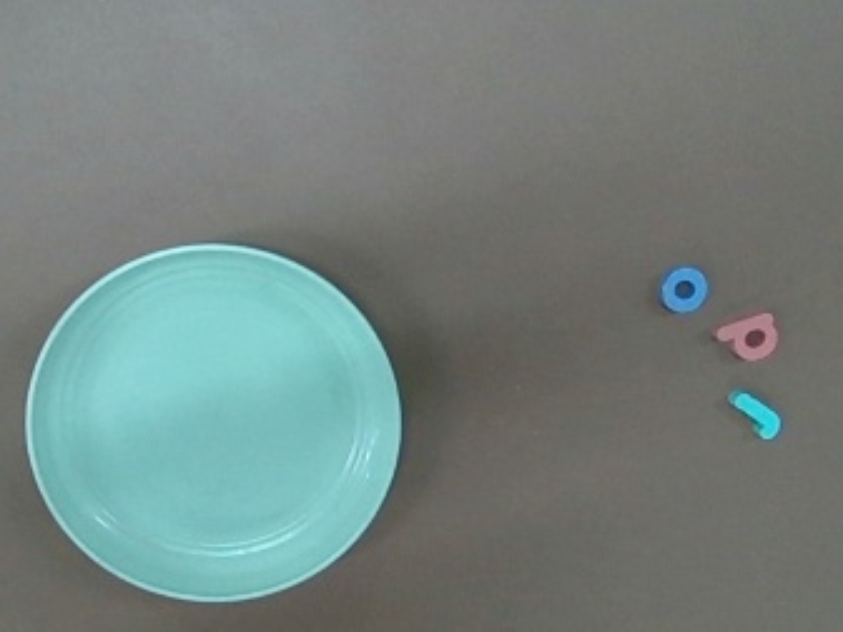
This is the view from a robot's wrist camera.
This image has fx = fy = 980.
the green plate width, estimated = 19.8 cm
